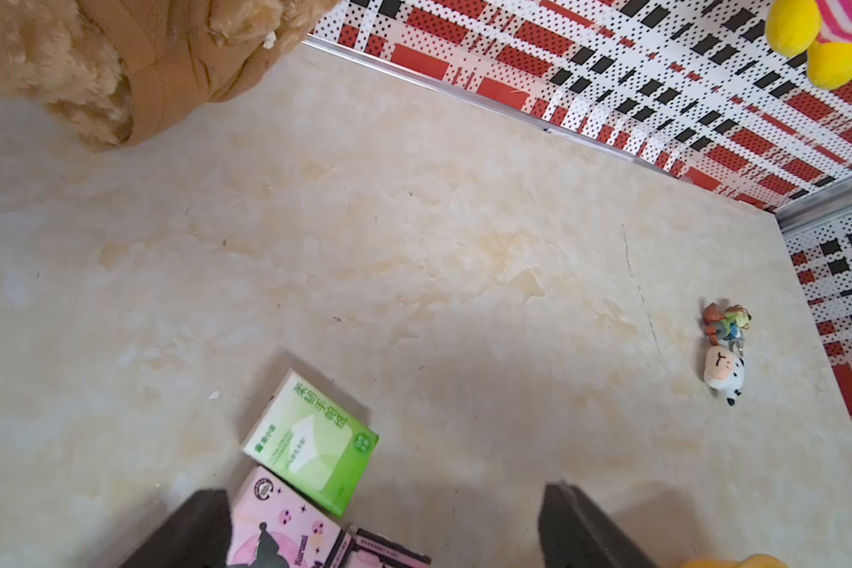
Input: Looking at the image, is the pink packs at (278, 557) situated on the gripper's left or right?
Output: left
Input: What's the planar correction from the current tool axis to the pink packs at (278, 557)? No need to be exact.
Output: 6 centimeters to the left / 16 centimeters down
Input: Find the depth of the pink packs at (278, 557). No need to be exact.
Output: 25 centimeters
